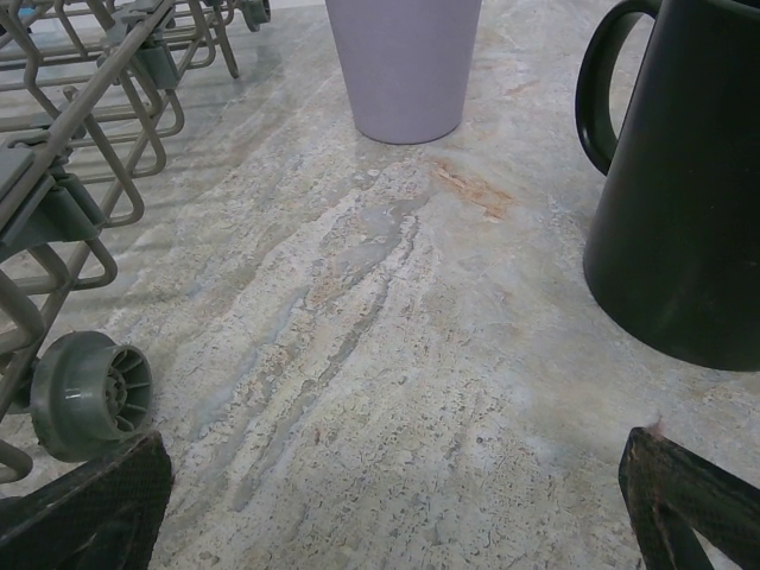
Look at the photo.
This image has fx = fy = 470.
If depth keying removed only the more distant of the lilac cup and the black mug, would the black mug disappear from the picture?
no
If a caption for this image read 'the black mug is on the right, the lilac cup is on the left', would the caption contain an error?
no
If the black mug were nudged slightly to the right from the camera's view, would the black mug and the lilac cup end up closer together or further apart?
further apart
If the arm drove the camera straight at either of the lilac cup or the black mug at the same speed, which would leave more time to stop before impact?
the lilac cup
